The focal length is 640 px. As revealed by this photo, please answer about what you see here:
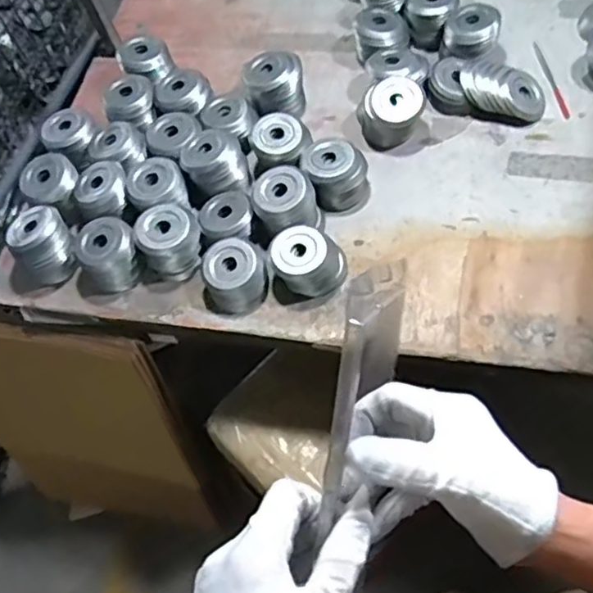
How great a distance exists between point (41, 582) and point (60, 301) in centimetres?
95.2

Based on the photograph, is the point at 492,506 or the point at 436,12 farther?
the point at 436,12

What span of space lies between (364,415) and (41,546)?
61.12 inches

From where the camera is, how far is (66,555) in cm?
164.3

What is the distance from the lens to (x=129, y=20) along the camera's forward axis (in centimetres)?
139.2

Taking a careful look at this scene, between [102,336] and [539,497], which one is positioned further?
[102,336]

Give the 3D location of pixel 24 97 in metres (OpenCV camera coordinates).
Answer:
(-0.693, -0.510, 1.666)

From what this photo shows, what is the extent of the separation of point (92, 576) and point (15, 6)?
1455mm

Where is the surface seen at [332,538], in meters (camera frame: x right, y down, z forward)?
(0.018, 0.121, 0.322)

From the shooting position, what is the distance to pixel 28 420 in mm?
1392

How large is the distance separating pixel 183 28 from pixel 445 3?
1.806ft

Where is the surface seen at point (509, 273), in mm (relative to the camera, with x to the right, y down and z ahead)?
(302, -33, 900)

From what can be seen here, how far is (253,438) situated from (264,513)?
0.737m

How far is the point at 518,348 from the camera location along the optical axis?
33.08 inches

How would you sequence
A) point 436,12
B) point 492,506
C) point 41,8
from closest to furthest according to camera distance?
point 492,506 < point 436,12 < point 41,8

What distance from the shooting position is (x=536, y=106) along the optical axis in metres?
1.059

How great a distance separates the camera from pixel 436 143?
3.479 ft

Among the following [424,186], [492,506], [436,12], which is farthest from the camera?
[436,12]

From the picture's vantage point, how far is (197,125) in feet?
3.502

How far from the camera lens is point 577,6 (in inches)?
47.39

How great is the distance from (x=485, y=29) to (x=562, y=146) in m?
0.256

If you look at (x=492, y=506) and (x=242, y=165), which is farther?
(x=242, y=165)

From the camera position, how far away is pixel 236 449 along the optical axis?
1052 mm
